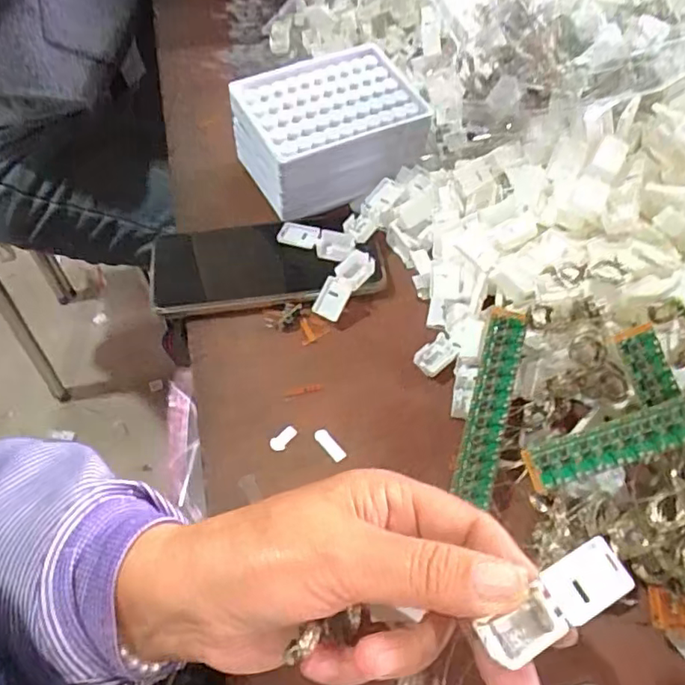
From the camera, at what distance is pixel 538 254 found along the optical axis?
0.375 metres

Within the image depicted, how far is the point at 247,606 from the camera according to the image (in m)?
0.203

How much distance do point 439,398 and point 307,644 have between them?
0.203m

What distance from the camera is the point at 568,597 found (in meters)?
0.201

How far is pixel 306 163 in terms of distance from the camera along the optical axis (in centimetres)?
42.6

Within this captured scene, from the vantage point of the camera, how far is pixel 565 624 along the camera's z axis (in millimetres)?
196

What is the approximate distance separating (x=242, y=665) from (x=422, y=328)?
0.815 ft

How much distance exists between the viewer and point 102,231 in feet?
2.509

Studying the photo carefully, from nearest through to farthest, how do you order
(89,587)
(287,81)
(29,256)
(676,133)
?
(89,587) < (676,133) < (287,81) < (29,256)

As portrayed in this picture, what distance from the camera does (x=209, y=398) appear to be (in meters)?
0.374

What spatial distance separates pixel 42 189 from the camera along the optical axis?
2.382 ft

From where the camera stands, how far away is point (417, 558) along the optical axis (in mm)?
201

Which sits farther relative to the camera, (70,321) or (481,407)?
(70,321)

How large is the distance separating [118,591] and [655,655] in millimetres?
255

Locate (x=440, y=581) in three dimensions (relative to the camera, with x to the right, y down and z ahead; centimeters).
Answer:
(3.3, 8.1, 19.6)

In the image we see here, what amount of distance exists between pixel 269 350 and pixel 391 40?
1.415 ft

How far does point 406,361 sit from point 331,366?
0.051 metres

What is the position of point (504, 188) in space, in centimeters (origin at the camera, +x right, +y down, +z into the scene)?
(12.0, -11.4, 43.5)

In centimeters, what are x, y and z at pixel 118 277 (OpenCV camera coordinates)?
(-55.5, -16.2, 142.8)

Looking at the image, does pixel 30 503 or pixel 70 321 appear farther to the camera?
pixel 70 321

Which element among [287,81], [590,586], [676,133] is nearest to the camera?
[590,586]

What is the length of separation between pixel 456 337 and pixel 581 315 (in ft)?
0.256

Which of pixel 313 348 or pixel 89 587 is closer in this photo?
pixel 89 587
